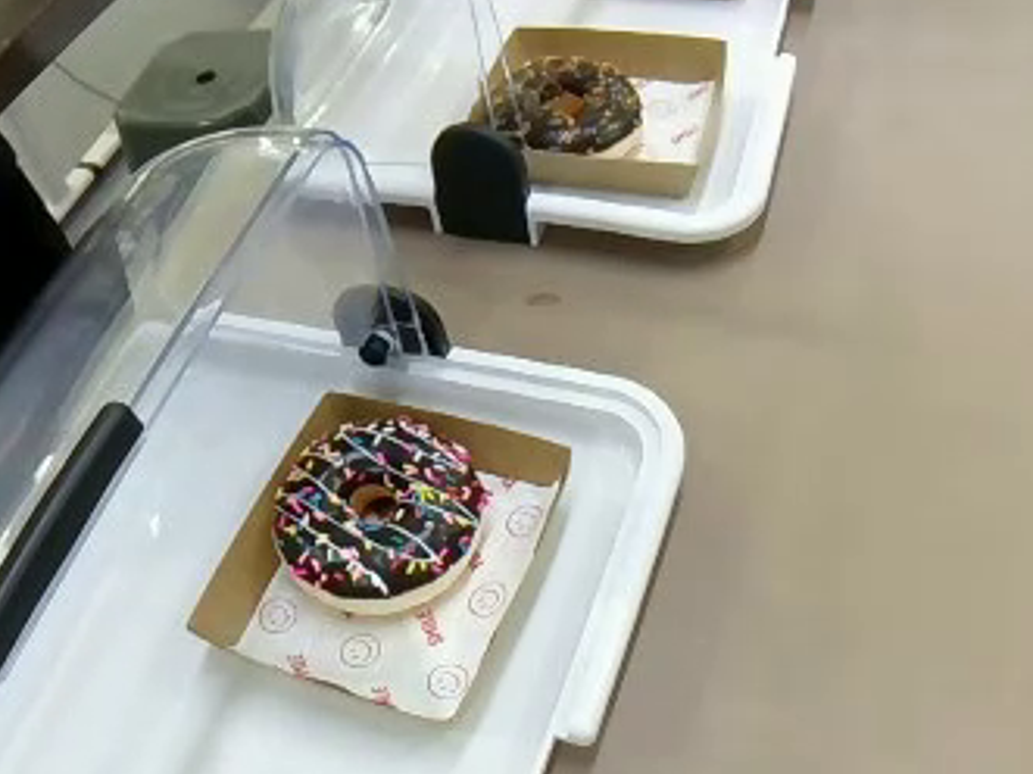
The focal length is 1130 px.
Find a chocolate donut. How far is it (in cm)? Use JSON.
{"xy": [569, 101], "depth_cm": 64.2}
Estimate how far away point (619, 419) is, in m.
0.516
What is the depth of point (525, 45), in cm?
69.6
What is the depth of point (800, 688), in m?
0.453
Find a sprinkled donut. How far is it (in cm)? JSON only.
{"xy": [382, 504], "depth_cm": 49.6}
